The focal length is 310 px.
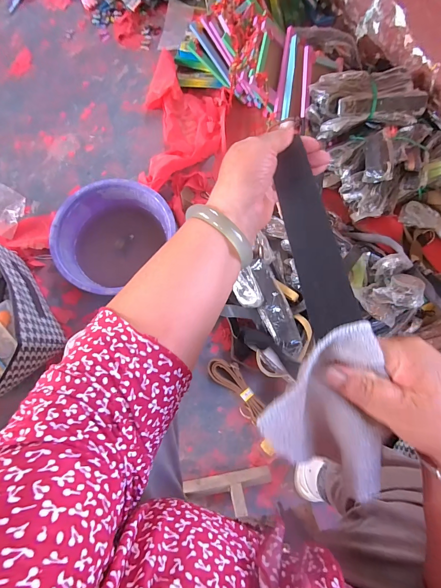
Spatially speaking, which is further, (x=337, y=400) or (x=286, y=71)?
(x=286, y=71)

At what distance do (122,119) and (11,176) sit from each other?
0.368 metres

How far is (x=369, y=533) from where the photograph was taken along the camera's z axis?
1.156ft

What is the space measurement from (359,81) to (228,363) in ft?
2.673

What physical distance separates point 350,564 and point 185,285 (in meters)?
0.363

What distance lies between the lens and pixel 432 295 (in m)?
0.647

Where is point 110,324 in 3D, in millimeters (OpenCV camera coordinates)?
(-87, 24, 244)

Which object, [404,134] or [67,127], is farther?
[67,127]

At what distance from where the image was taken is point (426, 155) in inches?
31.68

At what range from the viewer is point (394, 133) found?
0.855 metres

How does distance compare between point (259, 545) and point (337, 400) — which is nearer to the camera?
point (337, 400)

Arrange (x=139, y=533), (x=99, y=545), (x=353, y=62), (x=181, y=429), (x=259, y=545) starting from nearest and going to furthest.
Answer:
(x=99, y=545) → (x=139, y=533) → (x=259, y=545) → (x=181, y=429) → (x=353, y=62)

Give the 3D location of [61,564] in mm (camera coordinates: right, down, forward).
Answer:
(-74, 126, 144)

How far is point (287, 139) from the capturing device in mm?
297

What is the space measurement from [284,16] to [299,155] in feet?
3.479

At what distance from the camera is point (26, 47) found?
1.021 m

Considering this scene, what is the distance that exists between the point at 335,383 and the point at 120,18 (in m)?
1.381

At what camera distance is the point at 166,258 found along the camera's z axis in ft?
0.858

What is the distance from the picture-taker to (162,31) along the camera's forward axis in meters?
1.047

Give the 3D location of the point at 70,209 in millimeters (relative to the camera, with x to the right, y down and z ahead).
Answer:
(-365, -205, 752)

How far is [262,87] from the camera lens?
80.8cm

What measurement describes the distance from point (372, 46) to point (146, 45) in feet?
2.446

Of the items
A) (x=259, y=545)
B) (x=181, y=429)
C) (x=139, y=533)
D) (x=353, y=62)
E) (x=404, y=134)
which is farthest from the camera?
(x=353, y=62)
